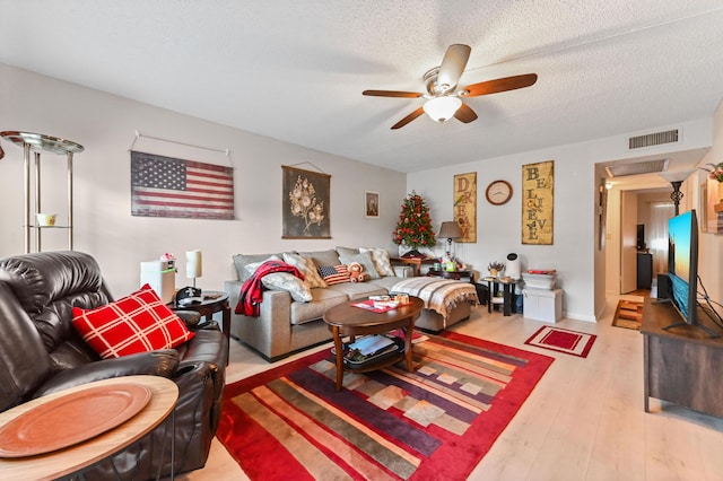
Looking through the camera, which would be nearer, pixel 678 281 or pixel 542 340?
pixel 678 281

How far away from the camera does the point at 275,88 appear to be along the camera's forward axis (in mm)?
2562

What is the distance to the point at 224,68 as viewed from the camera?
2.26m

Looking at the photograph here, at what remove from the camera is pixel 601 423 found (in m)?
1.80

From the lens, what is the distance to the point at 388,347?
245cm

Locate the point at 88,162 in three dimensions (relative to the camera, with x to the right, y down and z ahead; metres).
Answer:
(-2.37, -0.68, 2.58)

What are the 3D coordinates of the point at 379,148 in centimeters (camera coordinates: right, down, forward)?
(25, -133, 427)

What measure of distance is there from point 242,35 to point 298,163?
89.2 inches

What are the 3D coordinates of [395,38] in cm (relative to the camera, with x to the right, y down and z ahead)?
(22, -129, 190)

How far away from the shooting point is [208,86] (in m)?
2.52

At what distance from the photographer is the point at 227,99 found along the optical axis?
2.78 metres

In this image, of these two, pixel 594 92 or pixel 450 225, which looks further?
pixel 450 225

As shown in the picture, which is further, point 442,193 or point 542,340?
point 442,193

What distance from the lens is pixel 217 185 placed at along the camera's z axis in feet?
11.0

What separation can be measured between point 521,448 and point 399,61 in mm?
2538

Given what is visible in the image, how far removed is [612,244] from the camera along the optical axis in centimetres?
565

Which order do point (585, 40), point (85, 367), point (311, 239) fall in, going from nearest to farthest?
1. point (85, 367)
2. point (585, 40)
3. point (311, 239)

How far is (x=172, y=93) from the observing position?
8.72 ft

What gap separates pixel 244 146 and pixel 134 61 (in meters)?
1.44

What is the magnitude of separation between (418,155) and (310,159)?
167 centimetres

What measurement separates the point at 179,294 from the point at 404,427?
6.73ft

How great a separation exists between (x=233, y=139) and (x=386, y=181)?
283 cm

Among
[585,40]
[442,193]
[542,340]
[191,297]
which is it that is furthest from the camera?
[442,193]
